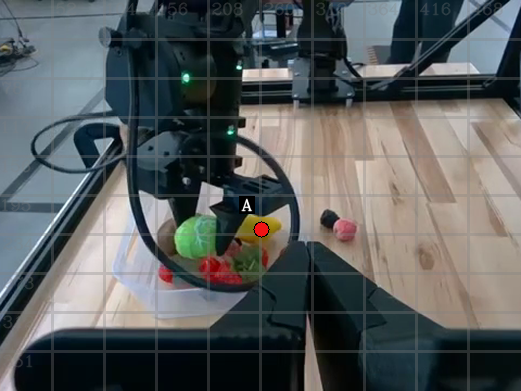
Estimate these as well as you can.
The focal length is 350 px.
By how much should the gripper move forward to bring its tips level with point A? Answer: 0.302 m
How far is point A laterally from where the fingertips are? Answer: 0.034 m left
